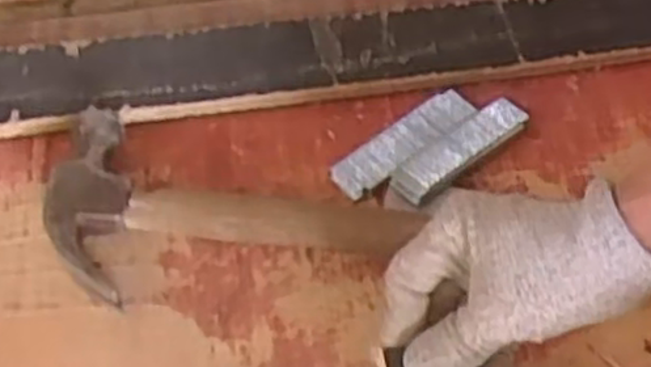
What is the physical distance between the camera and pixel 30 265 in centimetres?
56.4

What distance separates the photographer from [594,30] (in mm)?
660

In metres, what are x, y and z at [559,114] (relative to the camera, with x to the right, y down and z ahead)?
(0.165, -0.048, 0.626)

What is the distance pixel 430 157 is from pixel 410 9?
15.3cm

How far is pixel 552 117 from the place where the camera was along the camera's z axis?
0.624m

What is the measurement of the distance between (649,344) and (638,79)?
215 millimetres

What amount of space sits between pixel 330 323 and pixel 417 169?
116 millimetres

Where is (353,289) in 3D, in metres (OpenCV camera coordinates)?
(0.017, 0.063, 0.551)

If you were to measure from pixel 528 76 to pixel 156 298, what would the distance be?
11.89 inches

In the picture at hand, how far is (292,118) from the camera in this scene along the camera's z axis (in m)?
0.630

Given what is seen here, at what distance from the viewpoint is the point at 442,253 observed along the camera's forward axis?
444 mm

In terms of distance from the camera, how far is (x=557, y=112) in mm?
626

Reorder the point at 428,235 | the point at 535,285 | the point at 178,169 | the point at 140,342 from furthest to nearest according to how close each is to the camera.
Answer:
1. the point at 178,169
2. the point at 140,342
3. the point at 428,235
4. the point at 535,285

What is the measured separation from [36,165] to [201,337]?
6.59 inches

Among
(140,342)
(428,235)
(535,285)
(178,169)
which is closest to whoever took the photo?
(535,285)

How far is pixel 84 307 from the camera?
1.786 ft

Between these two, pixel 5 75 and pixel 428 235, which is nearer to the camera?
pixel 428 235

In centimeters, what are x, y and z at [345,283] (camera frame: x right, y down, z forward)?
(1.2, 6.1, 55.3)

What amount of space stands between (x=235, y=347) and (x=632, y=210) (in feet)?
0.803

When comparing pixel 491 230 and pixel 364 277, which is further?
pixel 364 277

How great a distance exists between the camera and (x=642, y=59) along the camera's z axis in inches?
25.77

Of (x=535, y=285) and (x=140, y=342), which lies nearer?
(x=535, y=285)

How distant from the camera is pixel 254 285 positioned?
0.554 m
